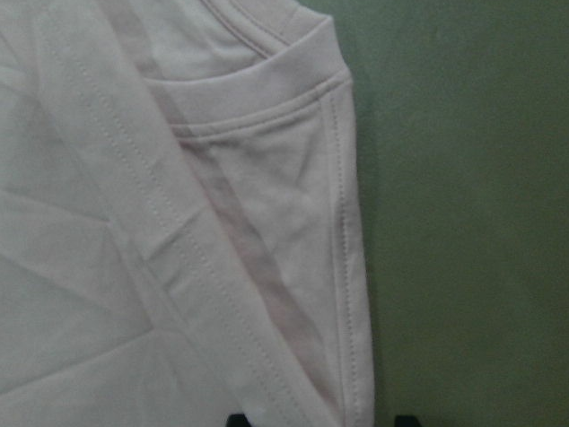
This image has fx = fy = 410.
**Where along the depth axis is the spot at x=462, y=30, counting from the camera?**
14.7 centimetres

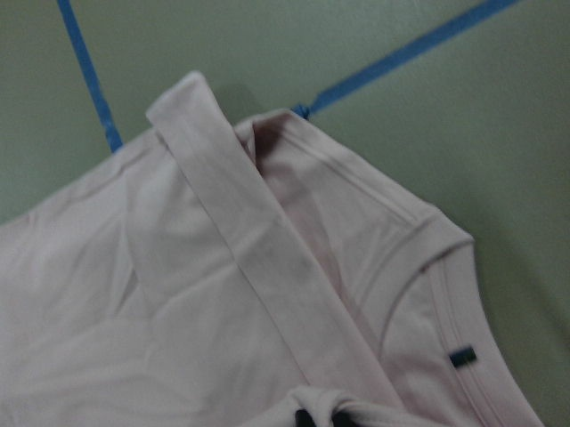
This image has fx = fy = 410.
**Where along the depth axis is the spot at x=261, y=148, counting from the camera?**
25.3 centimetres

